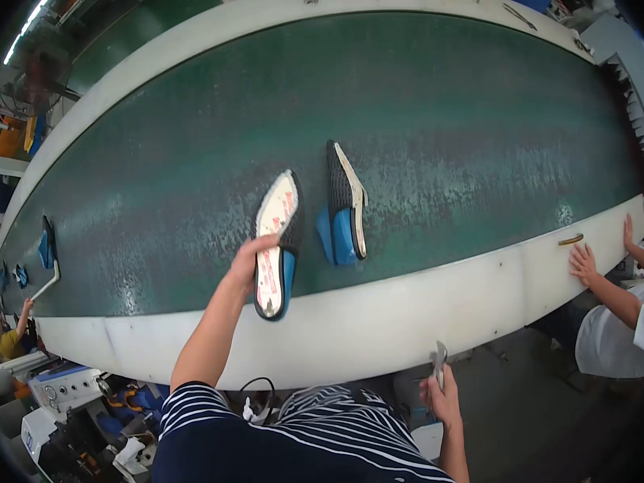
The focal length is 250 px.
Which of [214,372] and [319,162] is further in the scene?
[319,162]

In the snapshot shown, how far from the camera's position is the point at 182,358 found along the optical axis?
33.0 cm

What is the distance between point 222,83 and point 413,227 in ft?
2.30

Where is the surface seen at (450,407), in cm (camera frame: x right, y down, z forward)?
(26.4, 34.0, 37.1)

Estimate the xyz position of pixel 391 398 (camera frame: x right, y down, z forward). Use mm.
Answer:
(174, 393, 512)

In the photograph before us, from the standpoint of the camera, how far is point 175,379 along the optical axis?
309mm

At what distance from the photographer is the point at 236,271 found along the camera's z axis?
1.305 ft

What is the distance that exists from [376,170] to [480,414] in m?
2.44

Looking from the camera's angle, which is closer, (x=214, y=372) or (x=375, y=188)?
(x=214, y=372)

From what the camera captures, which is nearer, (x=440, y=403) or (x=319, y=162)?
(x=440, y=403)

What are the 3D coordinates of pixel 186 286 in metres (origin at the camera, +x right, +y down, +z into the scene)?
(-0.384, 0.127, 0.619)

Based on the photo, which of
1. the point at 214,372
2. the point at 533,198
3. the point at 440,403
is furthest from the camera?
the point at 533,198

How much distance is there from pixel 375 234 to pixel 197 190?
495mm

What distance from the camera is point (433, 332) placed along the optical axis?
1.755 ft

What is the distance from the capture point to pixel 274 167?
1.954 ft

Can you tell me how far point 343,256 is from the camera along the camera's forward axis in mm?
537

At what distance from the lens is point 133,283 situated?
64.3 cm

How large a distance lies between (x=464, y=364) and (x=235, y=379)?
4.614 ft

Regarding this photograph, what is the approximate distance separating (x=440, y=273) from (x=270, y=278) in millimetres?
392

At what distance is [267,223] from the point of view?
16.19 inches

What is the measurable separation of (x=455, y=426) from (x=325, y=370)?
339 millimetres

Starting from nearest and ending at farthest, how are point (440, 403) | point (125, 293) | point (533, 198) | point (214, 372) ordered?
point (214, 372) < point (440, 403) < point (533, 198) < point (125, 293)

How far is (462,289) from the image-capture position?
0.53 meters
